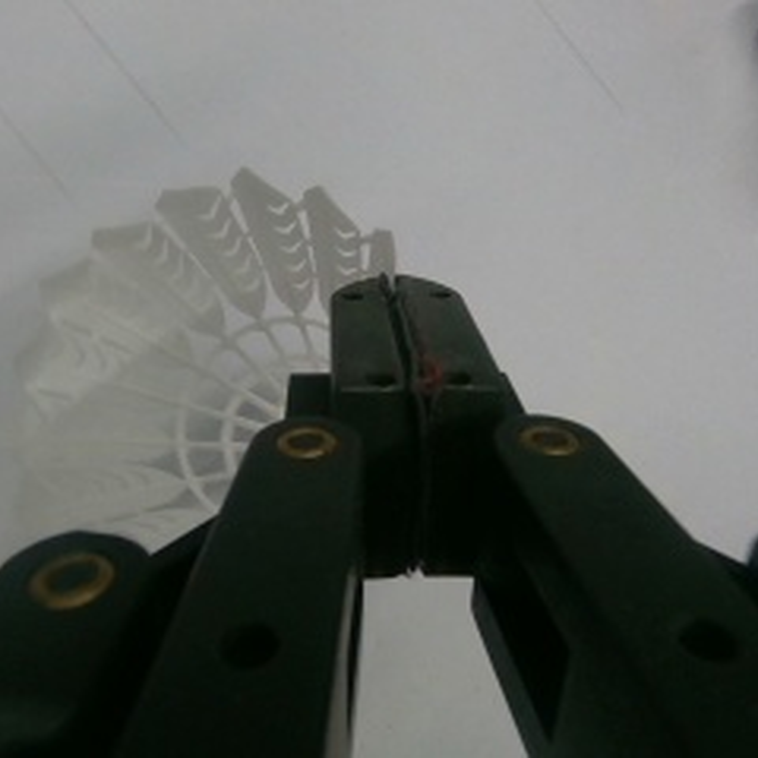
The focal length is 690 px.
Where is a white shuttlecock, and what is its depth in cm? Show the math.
Pixel: (187, 317)
Endpoints: (30, 525), (286, 196)
Size in pixels = √((286 - 30)² + (525 - 196)²) = 417 px
True size ≈ 9.9 cm
Depth = focal length · true size / size in pixels = 690 · 9.9 / 417 = 16.4 cm
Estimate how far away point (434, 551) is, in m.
0.087
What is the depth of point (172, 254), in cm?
16.6
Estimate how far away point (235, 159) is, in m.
0.175
